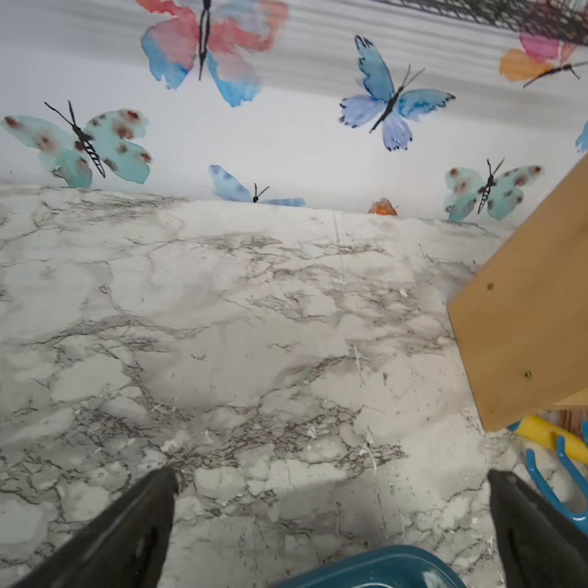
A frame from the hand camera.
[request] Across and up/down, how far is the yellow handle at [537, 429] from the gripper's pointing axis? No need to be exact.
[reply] It's 20 cm to the right and 16 cm down in the gripper's frame.
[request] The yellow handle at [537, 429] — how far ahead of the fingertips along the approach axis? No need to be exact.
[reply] 17 cm more.
